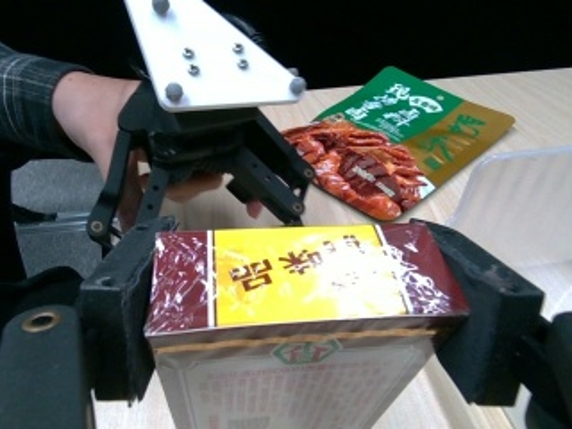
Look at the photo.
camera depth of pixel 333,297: 7 cm
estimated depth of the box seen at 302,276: 8 cm
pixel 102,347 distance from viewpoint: 7 cm
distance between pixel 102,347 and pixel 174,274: 2 cm
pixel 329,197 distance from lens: 34 cm
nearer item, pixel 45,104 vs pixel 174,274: pixel 174,274
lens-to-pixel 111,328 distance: 6 cm
